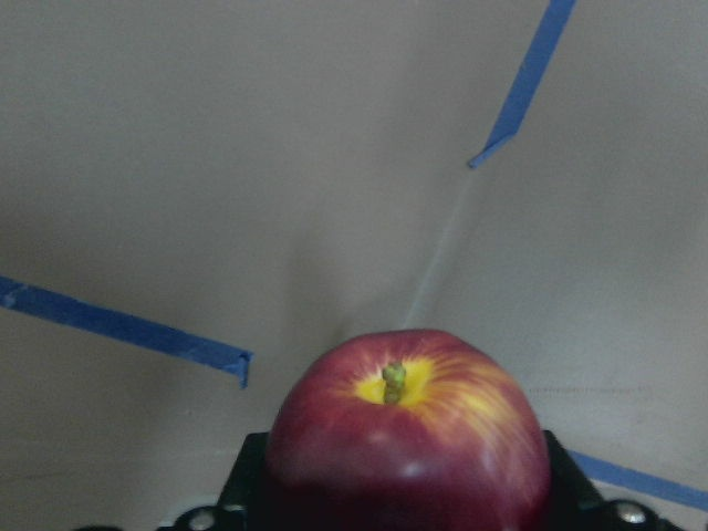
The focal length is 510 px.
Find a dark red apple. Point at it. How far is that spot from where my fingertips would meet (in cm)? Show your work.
Where the fingertips would meet: at (396, 451), depth ≈ 16.0 cm
Dark red apple: at (404, 431), depth ≈ 12.5 cm
Forward = object depth - fingertip depth = 12.5 - 16.0 = -3.5 cm
Right of the fingertips ≈ -0.1 cm
Down from the fingertips ≈ -1.7 cm
Distance = √(forward² + right² + down²) = √((-3.5)² + (-0.1)² + (-1.7)²) = 3.9 cm
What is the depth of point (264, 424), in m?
0.20
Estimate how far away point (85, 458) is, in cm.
18.6
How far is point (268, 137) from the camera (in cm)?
17.7
